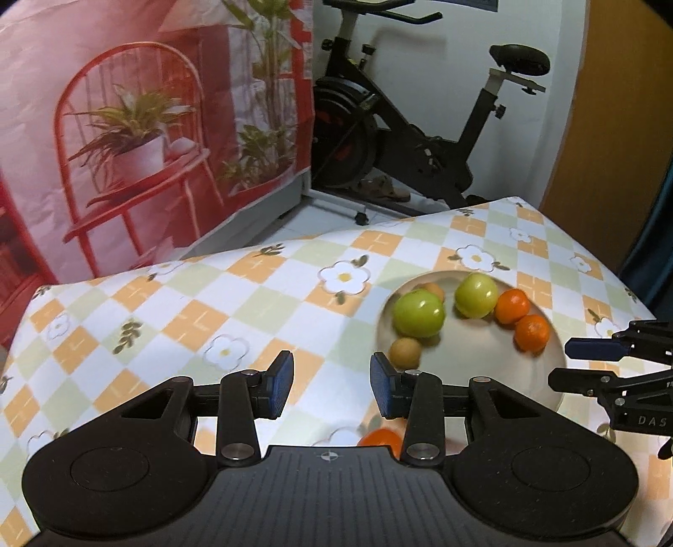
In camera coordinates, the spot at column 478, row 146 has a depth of 119cm.
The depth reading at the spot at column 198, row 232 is 87cm.
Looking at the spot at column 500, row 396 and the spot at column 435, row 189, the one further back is the spot at column 435, row 189.
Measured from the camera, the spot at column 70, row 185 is 46cm away.
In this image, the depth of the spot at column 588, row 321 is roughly 30cm.
